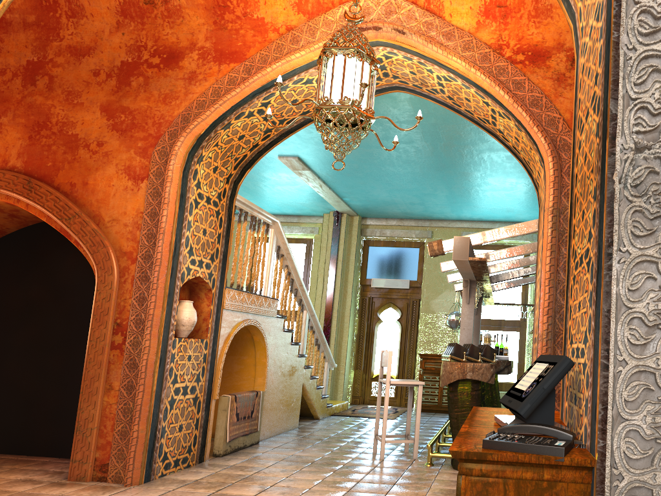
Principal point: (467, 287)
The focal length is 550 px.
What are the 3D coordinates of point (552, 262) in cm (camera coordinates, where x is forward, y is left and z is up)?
(492, -80, 22)

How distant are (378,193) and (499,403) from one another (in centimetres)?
488

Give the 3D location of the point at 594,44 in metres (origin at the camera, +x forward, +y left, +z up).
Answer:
(2.30, -0.53, 1.01)

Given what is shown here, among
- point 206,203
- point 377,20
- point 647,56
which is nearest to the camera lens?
point 647,56

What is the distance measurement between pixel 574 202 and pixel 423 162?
6715 millimetres

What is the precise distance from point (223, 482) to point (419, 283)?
8.14 meters

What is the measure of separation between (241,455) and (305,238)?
7736mm

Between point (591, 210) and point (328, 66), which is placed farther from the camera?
point (328, 66)

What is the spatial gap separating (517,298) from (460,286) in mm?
3352

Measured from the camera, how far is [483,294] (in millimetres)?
9352

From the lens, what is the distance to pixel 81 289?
20.3ft

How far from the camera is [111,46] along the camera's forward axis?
220 inches

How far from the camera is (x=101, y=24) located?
5.58 m

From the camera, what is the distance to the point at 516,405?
2.23 meters

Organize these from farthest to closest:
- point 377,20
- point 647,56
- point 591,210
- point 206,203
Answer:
point 206,203 → point 377,20 → point 591,210 → point 647,56

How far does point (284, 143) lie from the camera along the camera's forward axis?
858 cm

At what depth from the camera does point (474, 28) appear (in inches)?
209

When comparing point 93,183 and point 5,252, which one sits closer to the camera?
point 93,183

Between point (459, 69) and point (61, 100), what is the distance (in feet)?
13.3

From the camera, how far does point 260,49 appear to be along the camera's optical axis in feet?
18.0

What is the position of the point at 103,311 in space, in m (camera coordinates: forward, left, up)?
(5.24, 3.42, -0.23)

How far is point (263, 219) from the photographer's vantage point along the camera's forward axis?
7444mm

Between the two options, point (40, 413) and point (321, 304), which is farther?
point (321, 304)
